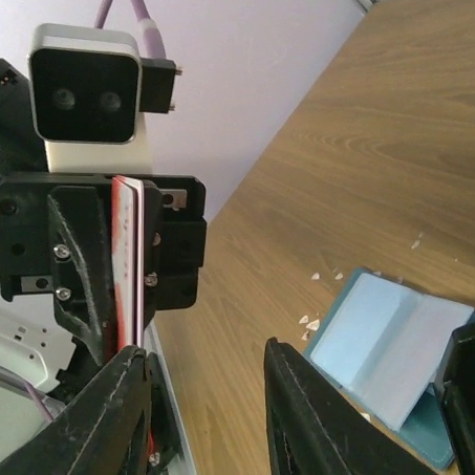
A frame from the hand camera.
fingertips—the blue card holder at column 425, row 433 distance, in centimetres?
Estimated at 24.9 cm.

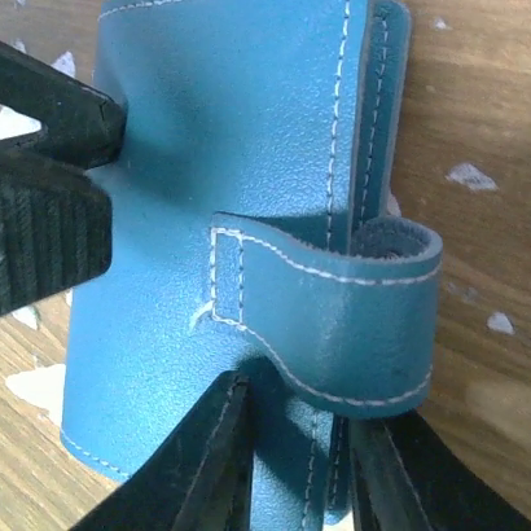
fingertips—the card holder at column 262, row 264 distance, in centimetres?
Estimated at 3.1 cm.

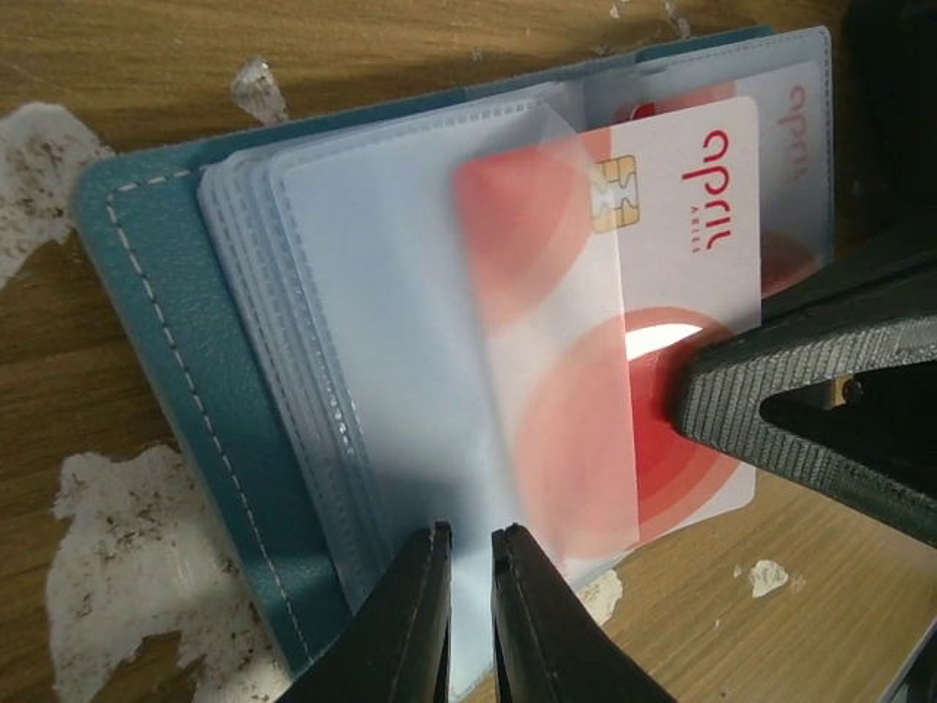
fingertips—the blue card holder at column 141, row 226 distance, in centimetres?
Estimated at 6.9 cm.

